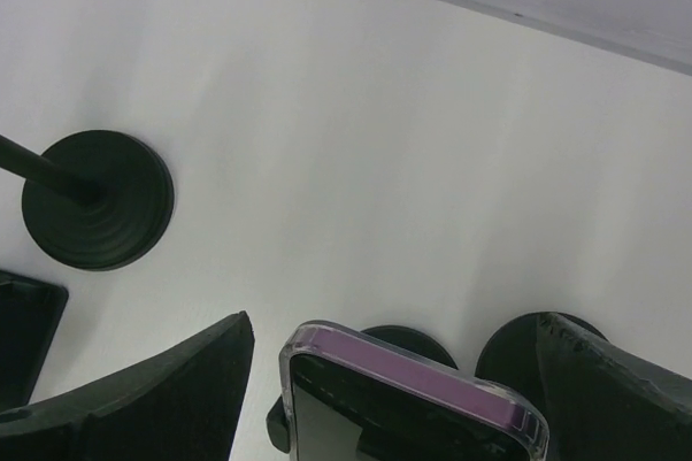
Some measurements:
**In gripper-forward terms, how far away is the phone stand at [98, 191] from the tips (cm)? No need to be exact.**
20 centimeters

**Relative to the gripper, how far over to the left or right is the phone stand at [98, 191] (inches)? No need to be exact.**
left 9 inches

